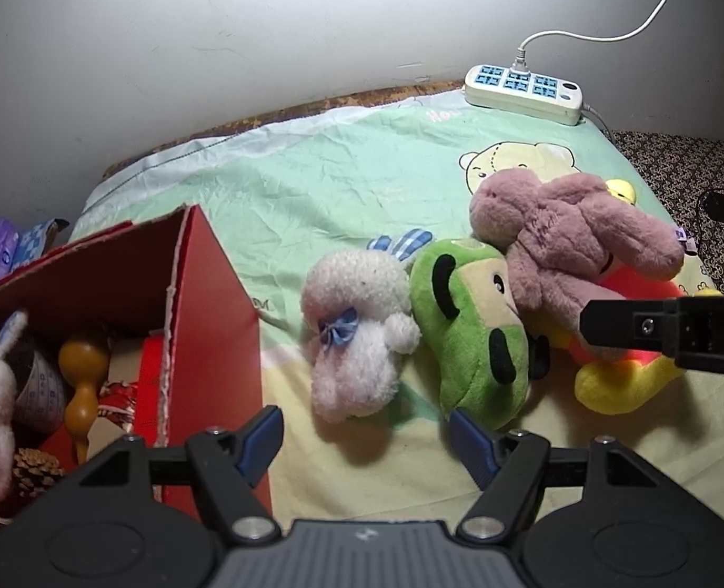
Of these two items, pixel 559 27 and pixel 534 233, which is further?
pixel 559 27

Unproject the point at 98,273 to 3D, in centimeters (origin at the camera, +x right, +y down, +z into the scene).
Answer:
(-19.7, -1.9, 24.5)

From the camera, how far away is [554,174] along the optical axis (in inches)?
15.57

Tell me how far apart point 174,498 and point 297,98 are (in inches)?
23.29

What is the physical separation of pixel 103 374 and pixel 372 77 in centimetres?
55.2

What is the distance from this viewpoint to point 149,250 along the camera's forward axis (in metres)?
0.24

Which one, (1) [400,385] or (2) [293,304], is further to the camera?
(2) [293,304]

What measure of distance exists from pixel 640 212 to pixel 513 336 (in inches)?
4.66

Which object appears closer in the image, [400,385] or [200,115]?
[400,385]

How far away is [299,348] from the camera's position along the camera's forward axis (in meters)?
0.31

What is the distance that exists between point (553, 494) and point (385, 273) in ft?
0.61

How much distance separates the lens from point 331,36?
49.2 centimetres

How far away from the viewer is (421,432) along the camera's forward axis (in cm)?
25.6

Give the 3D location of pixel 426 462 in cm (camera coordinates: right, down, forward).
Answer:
(4.3, 11.2, 24.3)

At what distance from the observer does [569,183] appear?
22.7 cm

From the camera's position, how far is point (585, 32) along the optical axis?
0.49 metres

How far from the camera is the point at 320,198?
0.40 meters

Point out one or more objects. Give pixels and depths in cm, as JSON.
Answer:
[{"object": "red cardboard box", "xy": [211, 305], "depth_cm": 22.6}, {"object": "green plush", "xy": [474, 332], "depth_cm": 22.0}, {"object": "white plush", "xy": [359, 337], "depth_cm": 24.4}, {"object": "white power strip", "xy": [522, 92], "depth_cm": 45.7}, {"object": "pink plush", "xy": [569, 237], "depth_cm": 21.4}]
